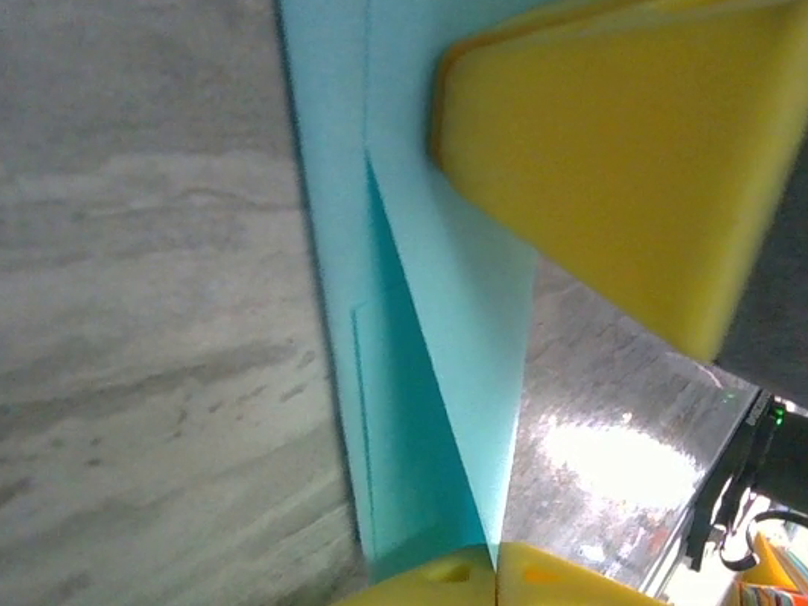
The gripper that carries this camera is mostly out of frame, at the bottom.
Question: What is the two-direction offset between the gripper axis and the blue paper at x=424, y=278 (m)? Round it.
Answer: left 0.01 / up 0.05

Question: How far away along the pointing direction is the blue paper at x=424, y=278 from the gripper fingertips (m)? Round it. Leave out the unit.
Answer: 0.01

